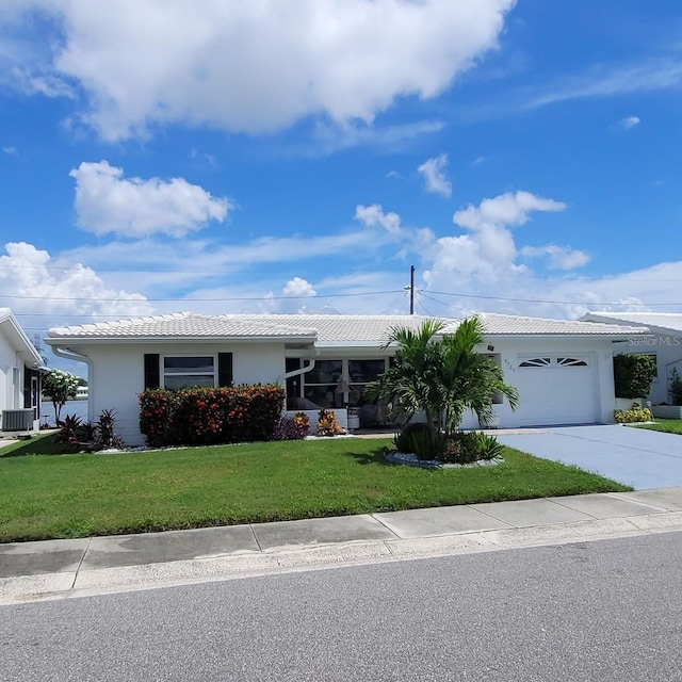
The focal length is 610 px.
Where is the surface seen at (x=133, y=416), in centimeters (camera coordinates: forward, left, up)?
(1550, 528, -191)

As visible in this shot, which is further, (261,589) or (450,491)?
(450,491)

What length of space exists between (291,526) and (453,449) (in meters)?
4.73

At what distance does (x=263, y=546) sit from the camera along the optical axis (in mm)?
6617

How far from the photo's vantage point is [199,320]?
59.1ft

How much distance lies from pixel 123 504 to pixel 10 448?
11.3 metres

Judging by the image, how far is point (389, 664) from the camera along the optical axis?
152 inches

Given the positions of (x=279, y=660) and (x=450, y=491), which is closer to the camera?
(x=279, y=660)

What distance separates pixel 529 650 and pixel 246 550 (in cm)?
333

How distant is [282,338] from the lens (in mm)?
15914

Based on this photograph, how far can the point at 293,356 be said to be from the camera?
18609mm

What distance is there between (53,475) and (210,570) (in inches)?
232

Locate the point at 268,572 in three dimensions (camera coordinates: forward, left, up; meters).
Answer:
(5.86, 0.70, -2.23)

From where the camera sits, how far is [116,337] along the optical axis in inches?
581

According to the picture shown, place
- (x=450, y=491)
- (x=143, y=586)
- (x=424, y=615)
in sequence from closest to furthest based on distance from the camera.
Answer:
(x=424, y=615) → (x=143, y=586) → (x=450, y=491)

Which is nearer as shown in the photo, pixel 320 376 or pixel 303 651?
pixel 303 651

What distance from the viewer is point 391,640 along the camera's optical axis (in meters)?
4.21

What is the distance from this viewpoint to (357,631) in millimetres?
4375

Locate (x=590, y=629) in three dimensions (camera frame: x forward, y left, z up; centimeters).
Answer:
(434, -178, -206)

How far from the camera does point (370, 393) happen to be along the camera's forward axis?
12352 millimetres

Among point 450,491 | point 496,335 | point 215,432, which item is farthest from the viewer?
point 496,335

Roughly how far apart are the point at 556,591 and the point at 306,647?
229cm

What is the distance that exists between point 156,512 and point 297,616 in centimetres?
366
